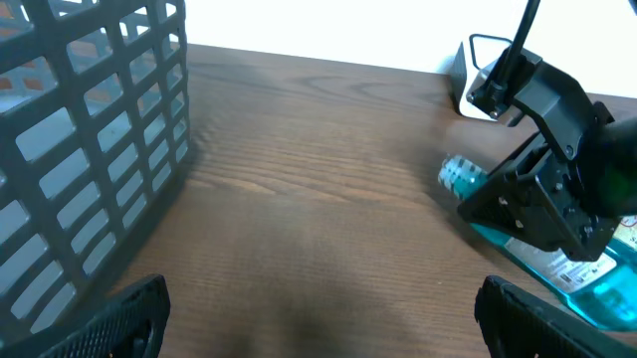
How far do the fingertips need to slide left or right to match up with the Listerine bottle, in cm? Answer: right: 20.0 centimetres
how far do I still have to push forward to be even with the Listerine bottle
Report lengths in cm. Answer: about 10.5 centimetres
